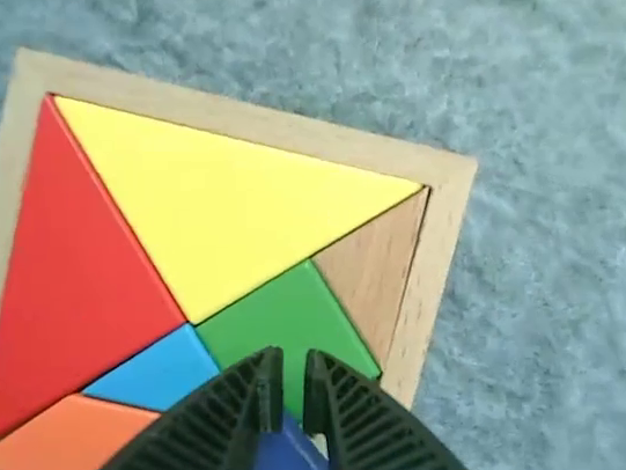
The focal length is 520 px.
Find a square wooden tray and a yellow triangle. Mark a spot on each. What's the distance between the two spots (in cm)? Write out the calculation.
Square wooden tray: pixel (441, 259), depth ≈ 13.3 cm
Yellow triangle: pixel (227, 207), depth ≈ 13.3 cm
Offset in the image plane ≈ 5.6 cm
Depth offset = 13.3 - 13.3 = 0.0 cm
Distance = √(offset in the image plane² + depth offset²) = √(5.6² + 0.0²) = 5.6 cm
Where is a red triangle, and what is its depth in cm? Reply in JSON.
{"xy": [65, 288], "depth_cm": 13.6}
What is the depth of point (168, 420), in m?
0.096
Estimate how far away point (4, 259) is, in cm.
13.8
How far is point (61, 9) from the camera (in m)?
0.142
